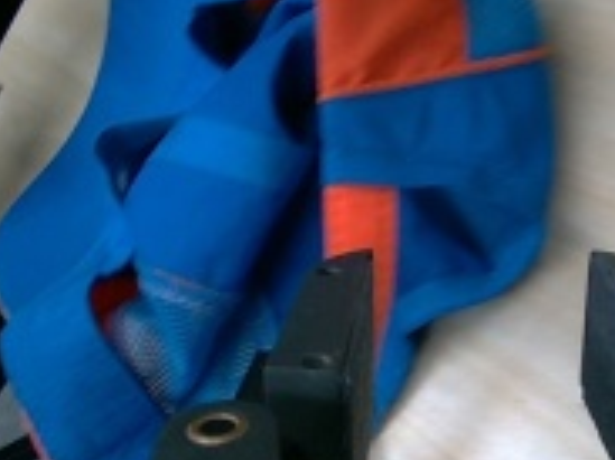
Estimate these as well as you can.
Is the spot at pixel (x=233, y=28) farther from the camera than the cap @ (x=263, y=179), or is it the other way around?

The spot at pixel (x=233, y=28)

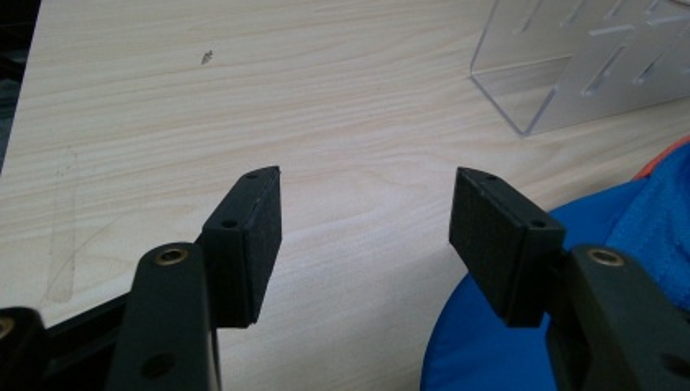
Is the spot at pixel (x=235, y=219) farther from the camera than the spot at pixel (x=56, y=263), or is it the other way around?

The spot at pixel (x=56, y=263)

